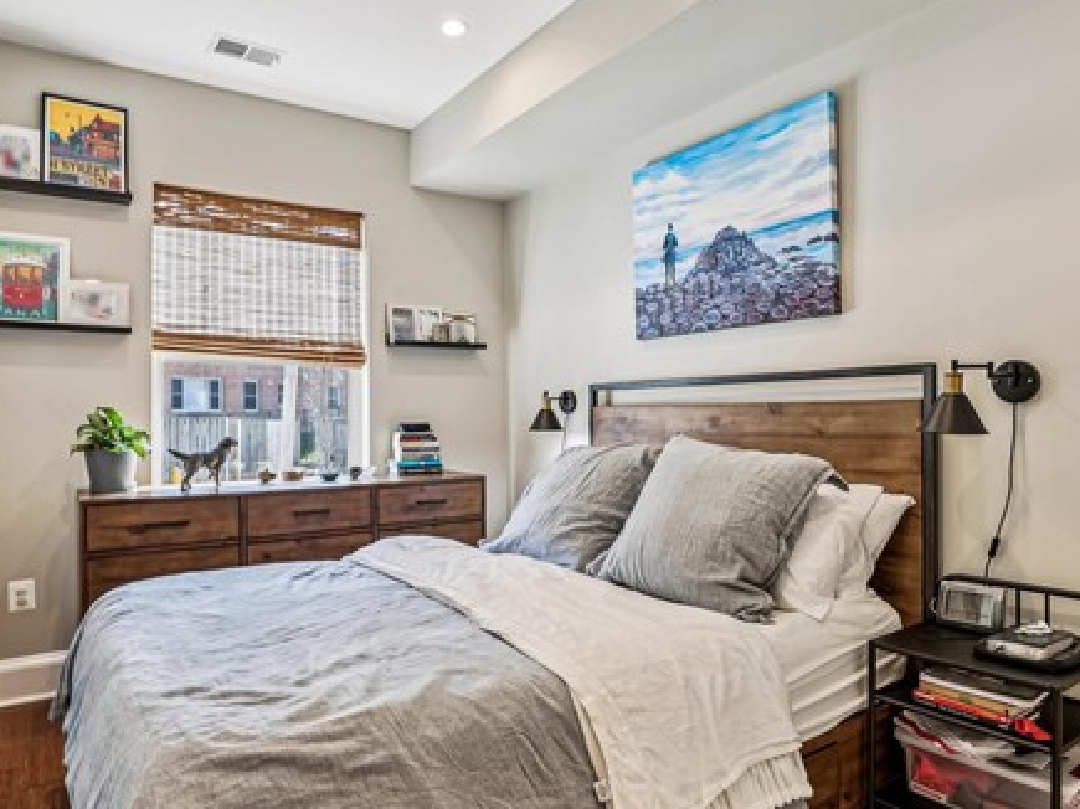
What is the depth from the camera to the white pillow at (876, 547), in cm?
227.3
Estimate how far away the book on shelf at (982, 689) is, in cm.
182.6
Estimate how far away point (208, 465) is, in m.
3.281
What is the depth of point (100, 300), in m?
3.248
